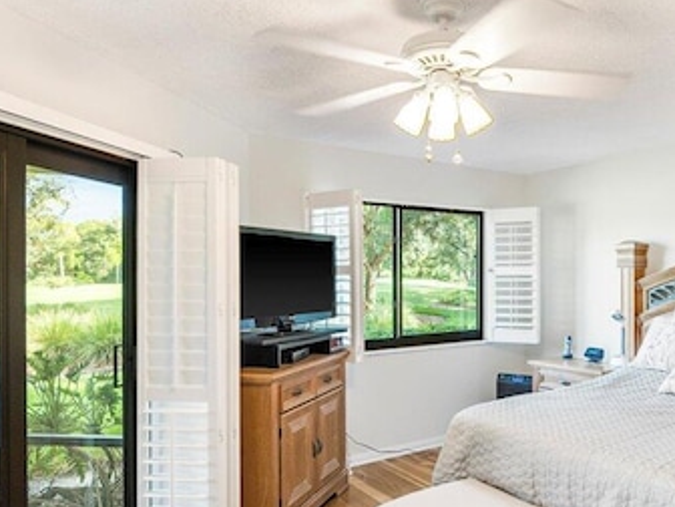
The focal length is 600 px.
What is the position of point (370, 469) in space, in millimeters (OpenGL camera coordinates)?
(267, -1551, -4475)

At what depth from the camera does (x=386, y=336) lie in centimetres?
491

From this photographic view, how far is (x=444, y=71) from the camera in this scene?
2.03m

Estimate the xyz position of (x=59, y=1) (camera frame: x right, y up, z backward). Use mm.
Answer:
(-933, 867, -2168)

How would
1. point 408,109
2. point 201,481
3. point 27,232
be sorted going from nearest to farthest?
point 408,109
point 27,232
point 201,481

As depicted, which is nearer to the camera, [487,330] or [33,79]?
[33,79]

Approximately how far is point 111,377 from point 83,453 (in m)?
0.34

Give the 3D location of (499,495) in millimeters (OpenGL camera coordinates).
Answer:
(687, -1010, -2516)

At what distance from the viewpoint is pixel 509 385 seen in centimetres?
510

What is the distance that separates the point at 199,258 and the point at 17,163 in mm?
872

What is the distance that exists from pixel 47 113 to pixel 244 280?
4.78 ft

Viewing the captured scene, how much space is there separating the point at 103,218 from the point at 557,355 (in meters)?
3.86

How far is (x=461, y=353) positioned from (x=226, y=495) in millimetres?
2692

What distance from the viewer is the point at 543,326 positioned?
5.25 metres

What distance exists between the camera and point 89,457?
299 centimetres

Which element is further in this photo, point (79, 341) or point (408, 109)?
point (79, 341)

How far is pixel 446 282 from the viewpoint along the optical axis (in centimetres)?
529

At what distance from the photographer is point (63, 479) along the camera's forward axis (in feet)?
9.36

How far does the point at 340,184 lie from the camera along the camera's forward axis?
15.0 feet

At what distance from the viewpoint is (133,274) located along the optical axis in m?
3.12

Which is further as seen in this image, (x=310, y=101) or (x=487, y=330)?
(x=487, y=330)

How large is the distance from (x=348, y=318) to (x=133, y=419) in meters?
1.51

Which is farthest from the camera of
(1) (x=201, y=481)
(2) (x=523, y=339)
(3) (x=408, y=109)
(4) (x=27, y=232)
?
(2) (x=523, y=339)
